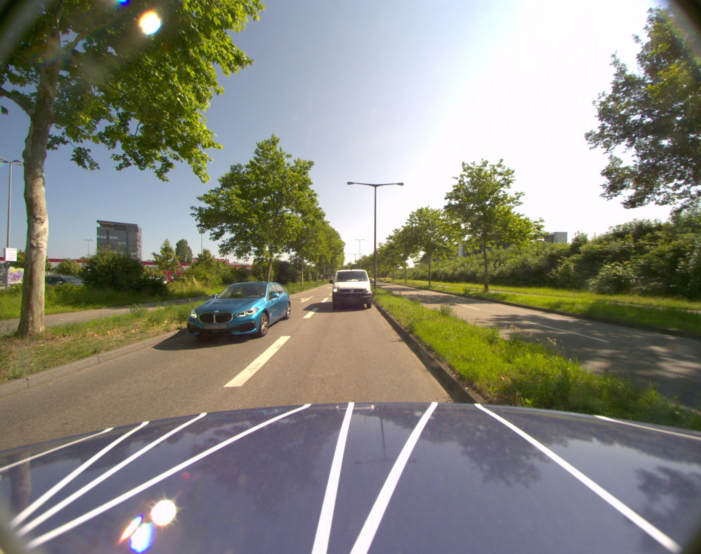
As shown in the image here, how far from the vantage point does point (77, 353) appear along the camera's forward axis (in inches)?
203

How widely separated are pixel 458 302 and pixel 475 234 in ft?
25.4

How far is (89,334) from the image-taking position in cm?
708

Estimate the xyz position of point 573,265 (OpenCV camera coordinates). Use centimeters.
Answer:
(2190, -139, 2433)

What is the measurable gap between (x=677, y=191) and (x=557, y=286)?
44.2 ft

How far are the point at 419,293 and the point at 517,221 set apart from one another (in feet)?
33.8

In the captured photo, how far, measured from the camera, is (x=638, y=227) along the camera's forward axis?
23.9m

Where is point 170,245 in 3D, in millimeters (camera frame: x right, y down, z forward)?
(-21749, -4070, 29551)

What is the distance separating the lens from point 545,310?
11896mm

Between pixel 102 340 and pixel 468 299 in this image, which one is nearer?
pixel 102 340

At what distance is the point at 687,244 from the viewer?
18.0m

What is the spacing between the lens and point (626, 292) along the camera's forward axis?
1912 centimetres

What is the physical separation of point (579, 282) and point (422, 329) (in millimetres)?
26728

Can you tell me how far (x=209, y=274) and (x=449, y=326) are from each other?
24.9 metres

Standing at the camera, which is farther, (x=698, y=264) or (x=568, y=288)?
(x=568, y=288)

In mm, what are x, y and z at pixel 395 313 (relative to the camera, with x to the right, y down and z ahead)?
(1626, 1261, 9130)

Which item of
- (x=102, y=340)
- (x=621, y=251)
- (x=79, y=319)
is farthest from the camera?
(x=621, y=251)

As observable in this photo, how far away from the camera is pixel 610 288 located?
65.8 ft

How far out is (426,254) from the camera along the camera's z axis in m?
37.4

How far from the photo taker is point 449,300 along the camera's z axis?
57.6ft

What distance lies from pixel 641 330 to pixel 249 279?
35.7m

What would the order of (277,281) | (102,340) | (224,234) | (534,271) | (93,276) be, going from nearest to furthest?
(102,340), (93,276), (224,234), (534,271), (277,281)
